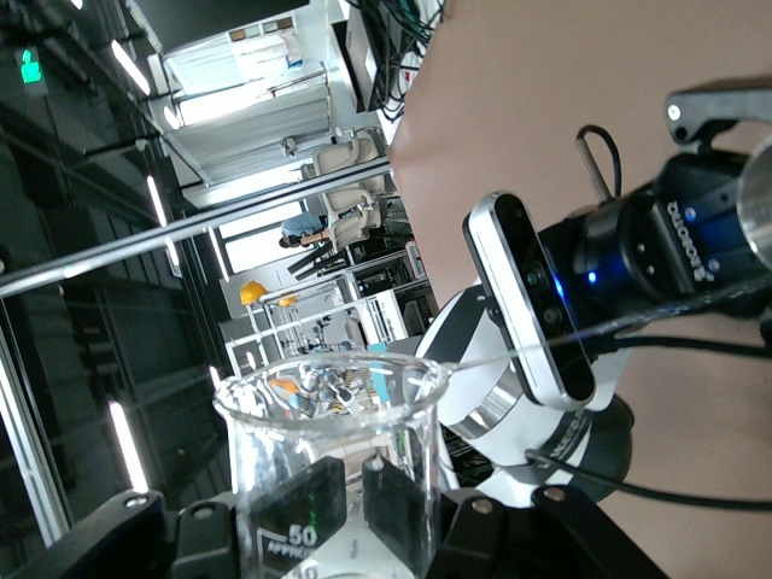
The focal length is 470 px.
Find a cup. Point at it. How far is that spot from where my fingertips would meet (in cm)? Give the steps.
Where the fingertips would meet: pixel (358, 461), depth ≈ 16.4 cm
Cup: pixel (333, 433), depth ≈ 9.2 cm
Ahead = object depth − fingertip depth = 9.2 − 16.4 = -7.2 cm
Right of the fingertips ≈ 0.0 cm
Down from the fingertips ≈ -3.2 cm
Distance = √(ahead² + right² + down²) = √((-7.2)² + 0.0² + (-3.2)²) = 7.9 cm
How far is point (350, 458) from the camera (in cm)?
9.3
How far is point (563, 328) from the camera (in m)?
0.21
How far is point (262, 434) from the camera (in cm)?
9.3
